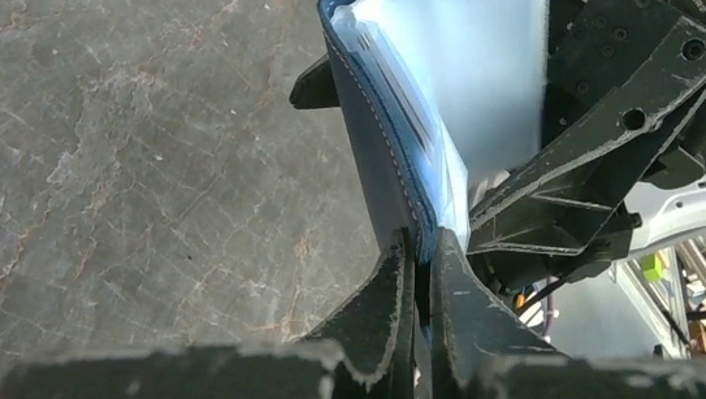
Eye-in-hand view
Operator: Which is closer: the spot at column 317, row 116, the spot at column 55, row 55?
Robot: spot at column 55, row 55
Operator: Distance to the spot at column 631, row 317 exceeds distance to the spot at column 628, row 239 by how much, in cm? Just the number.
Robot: 35.5
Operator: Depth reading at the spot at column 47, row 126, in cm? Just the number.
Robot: 30.0
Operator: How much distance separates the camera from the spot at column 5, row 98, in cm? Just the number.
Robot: 29.1
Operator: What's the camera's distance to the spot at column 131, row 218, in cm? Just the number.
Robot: 31.2
